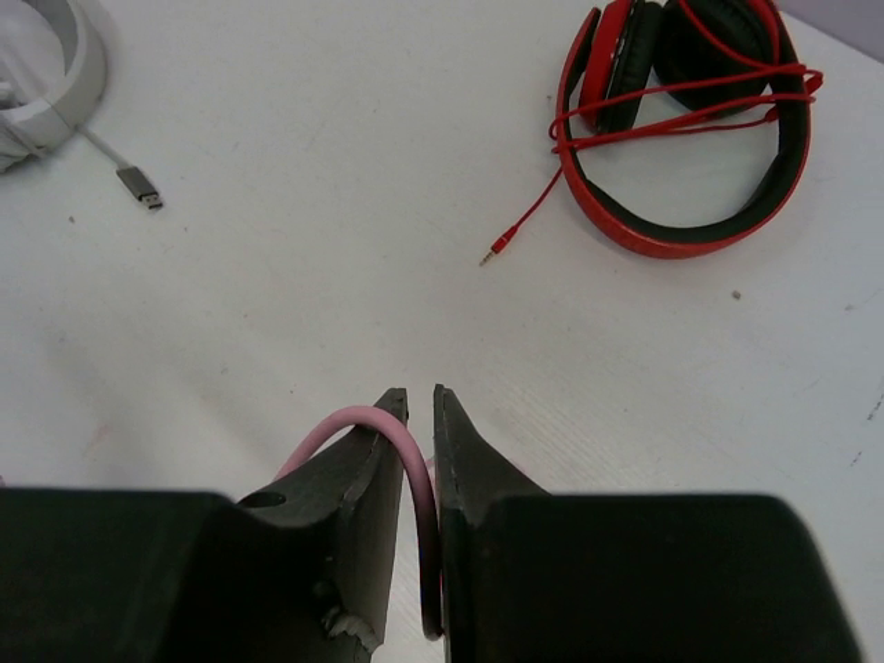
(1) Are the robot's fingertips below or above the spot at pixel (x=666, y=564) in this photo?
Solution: The robot's fingertips appear above the spot at pixel (x=666, y=564) in the photo.
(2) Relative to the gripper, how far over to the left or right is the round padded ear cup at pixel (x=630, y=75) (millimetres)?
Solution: 124 millimetres to the right or so.
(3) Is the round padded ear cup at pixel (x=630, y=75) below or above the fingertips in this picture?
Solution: The round padded ear cup at pixel (x=630, y=75) appears above the fingertips in the picture.
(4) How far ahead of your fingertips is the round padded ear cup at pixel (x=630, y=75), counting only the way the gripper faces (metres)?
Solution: Around 0.265 metres to go.
